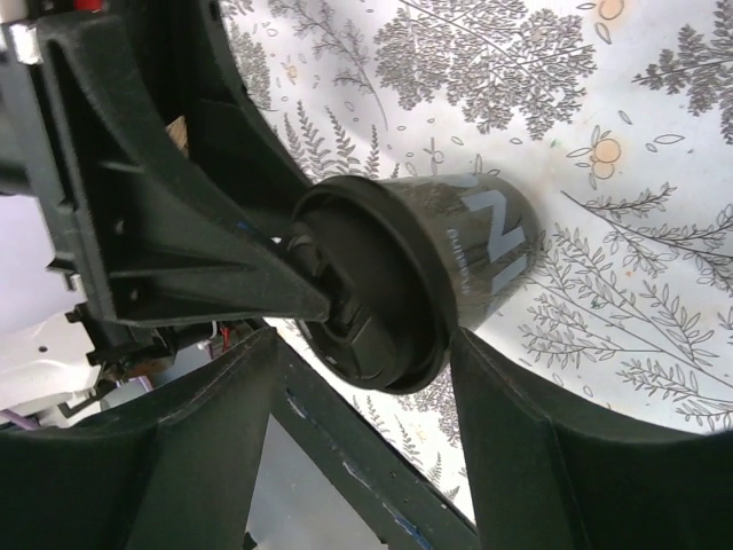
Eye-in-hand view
[request] Forward gap along the gripper's pointing direction between gripper tips and the black lid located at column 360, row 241?
[reply] ~2.5 centimetres.
[request] What lateral offset do the fingertips have to make up to be aligned with the black lid?
[reply] 0.1 centimetres left.
